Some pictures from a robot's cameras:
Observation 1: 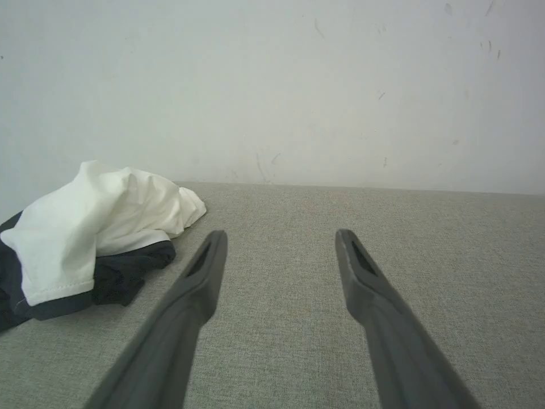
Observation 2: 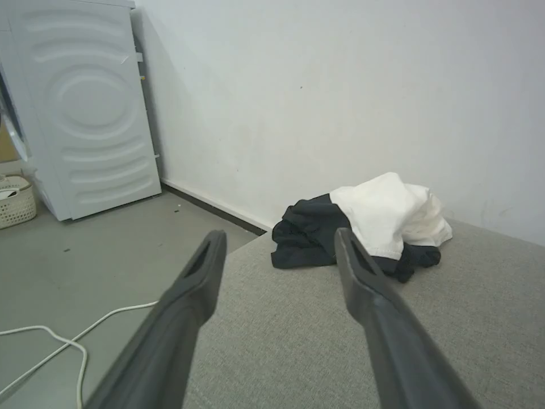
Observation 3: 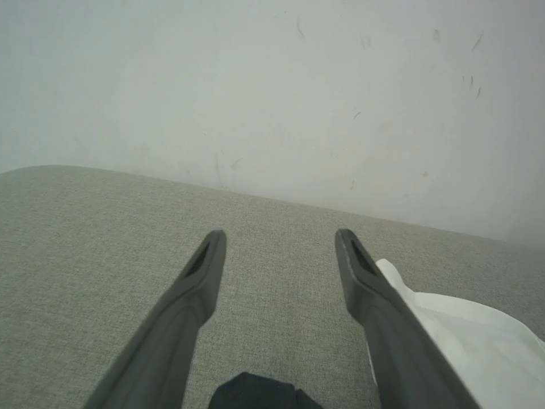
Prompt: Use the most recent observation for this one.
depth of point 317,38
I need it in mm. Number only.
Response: 420

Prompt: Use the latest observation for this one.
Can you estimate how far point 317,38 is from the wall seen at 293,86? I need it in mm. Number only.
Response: 79

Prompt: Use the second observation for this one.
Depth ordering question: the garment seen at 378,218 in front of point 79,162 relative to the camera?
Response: Yes.

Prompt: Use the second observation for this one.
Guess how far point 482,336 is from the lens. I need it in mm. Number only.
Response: 258

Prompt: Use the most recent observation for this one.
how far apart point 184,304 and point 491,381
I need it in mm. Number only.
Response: 226

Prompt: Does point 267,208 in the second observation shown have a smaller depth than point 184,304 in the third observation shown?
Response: No.

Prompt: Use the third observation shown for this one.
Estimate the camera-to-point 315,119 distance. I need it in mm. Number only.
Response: 485

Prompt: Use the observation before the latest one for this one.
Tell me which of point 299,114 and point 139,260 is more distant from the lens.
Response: point 139,260

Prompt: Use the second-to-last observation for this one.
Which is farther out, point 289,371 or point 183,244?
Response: point 183,244

